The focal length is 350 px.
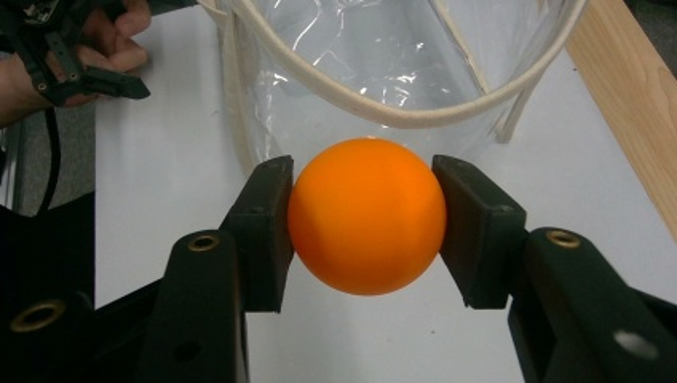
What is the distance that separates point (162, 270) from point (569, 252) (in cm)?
32.6

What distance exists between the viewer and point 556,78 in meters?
0.342

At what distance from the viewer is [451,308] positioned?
284 mm

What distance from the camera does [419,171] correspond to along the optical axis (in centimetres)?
9.2

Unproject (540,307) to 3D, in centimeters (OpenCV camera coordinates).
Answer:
(3.9, 2.3, 6.7)

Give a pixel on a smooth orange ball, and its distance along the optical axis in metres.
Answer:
(364,229), 0.084 metres

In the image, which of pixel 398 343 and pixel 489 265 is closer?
pixel 489 265

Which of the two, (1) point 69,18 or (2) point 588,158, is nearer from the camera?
(1) point 69,18

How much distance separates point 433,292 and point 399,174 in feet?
0.751

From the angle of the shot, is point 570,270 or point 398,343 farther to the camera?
point 398,343

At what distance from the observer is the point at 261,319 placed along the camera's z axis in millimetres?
293

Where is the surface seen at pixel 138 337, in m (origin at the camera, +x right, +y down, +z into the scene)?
(-0.037, 0.027, 0.065)

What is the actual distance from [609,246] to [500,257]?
0.941 ft

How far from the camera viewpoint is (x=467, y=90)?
347mm

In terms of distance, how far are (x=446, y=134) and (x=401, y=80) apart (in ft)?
0.246

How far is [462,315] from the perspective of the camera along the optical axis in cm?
28.2

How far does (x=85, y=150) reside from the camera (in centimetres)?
116.5

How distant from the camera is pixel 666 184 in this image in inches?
12.59
